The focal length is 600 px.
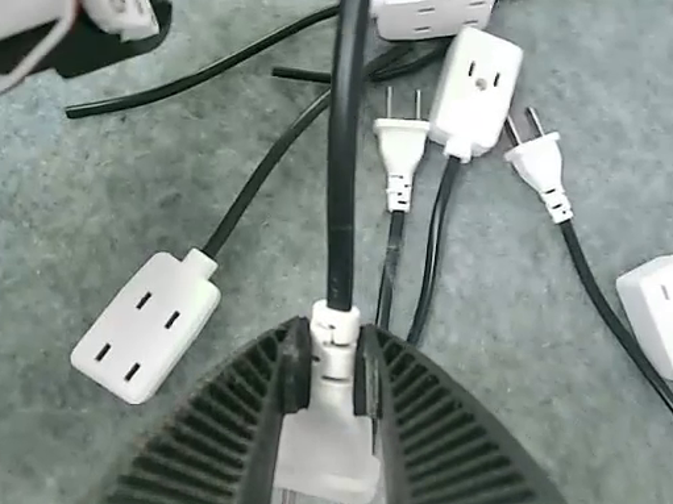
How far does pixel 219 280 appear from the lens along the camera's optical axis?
25.0 cm

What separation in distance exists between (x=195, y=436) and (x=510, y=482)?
48mm

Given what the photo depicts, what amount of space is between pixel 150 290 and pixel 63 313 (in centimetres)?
4.1

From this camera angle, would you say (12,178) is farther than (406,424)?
Yes

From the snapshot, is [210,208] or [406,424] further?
[210,208]

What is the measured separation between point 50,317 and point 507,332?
7.40 inches

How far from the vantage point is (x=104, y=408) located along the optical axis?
0.23m

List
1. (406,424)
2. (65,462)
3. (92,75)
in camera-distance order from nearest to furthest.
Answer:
(406,424), (65,462), (92,75)

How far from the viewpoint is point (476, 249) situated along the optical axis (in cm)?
27.5

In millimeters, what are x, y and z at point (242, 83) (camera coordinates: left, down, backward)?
(43, -78, -277)

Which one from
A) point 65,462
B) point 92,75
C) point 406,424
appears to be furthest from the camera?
point 92,75

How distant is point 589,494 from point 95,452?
20.0 centimetres

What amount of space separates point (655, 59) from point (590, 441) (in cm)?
19.4

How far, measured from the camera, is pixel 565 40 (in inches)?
11.72

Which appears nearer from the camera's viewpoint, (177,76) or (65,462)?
(65,462)

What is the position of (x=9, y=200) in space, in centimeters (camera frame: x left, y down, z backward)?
(12.8, -2.0, -24.0)

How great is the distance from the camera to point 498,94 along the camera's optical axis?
10.22 inches

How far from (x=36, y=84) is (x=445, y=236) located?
18.9 centimetres

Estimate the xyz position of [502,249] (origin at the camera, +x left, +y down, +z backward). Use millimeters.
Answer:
(-77, -1, -276)

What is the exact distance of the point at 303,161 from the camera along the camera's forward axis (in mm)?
272

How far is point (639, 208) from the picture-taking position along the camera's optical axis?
287 millimetres

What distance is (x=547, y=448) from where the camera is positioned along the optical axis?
256 mm

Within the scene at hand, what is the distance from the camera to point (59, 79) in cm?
25.8
